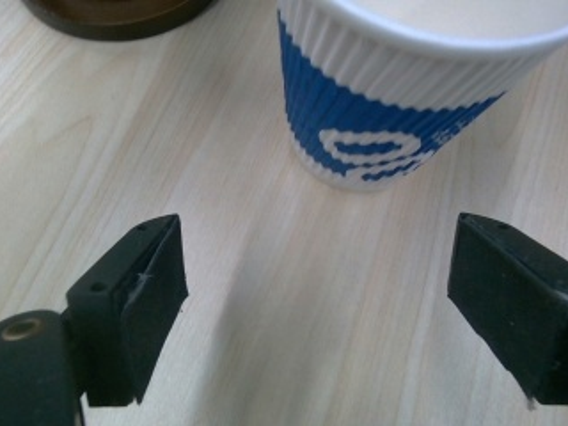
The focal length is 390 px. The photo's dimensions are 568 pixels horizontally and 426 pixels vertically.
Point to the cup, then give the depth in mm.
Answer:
(400,98), 88 mm

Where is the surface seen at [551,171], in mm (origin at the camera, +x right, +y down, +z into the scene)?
(113, -18, 163)

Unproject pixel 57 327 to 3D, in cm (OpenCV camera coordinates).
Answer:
(-3.7, 1.9, 6.2)

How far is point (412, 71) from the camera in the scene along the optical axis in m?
0.079

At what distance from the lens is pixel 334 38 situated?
8.1cm

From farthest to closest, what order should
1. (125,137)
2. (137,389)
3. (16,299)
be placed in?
1. (125,137)
2. (16,299)
3. (137,389)

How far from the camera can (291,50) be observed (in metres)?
0.101

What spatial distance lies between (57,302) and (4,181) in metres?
0.055

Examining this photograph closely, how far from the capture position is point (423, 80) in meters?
0.081

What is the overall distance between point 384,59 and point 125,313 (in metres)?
0.070

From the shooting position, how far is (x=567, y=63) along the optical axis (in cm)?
18.4

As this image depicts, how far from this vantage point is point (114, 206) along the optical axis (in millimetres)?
149

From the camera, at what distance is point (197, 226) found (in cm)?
14.8

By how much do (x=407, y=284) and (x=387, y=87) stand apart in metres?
0.083

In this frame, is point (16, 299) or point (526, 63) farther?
point (16, 299)

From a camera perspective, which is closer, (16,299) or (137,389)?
(137,389)

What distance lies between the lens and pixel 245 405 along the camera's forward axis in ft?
0.421

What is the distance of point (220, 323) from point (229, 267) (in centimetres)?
2.1
